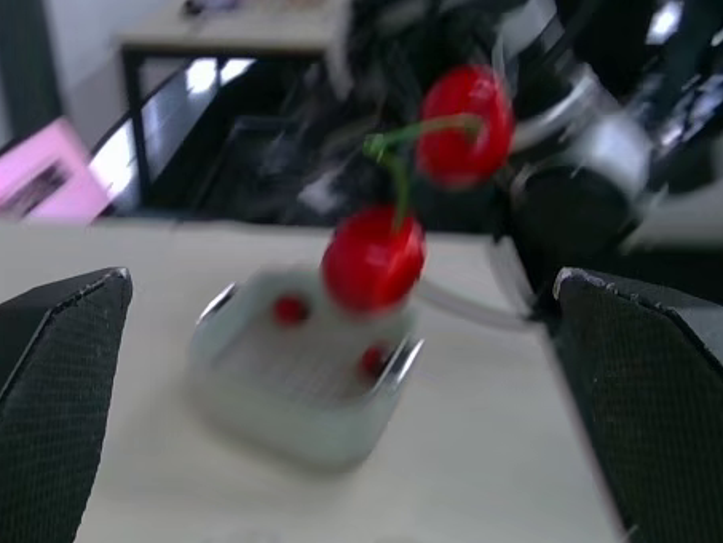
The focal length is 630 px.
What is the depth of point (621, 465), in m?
0.08
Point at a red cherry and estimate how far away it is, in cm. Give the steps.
Position in the image: (454, 158)
Edges: (465, 66), (465, 184)
Size in pixels = 184 - 66 = 118 px
Physical size ≈ 3.6 cm
Distance from the camera = focal length × physical size / size in pixels = 630 × 3.6 / 118 = 19.2 cm
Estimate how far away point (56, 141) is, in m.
1.10
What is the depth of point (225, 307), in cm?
49.5
